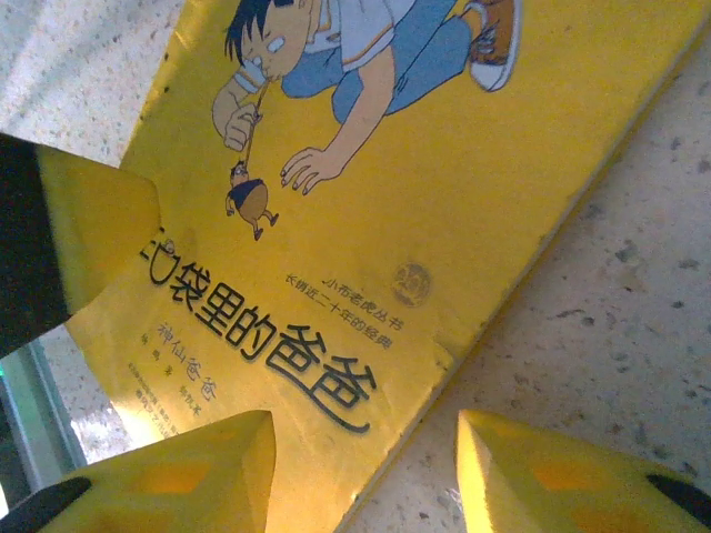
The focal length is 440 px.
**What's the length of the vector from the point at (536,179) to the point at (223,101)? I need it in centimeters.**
9.6 centimeters

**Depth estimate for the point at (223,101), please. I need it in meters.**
I'd say 0.133 meters.

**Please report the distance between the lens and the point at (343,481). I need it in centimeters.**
10.4 centimeters, roughly.

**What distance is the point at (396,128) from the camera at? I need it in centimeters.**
10.0 centimeters or so.

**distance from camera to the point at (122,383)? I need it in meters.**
That's 0.155 meters.

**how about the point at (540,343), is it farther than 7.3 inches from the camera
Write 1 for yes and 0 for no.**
0

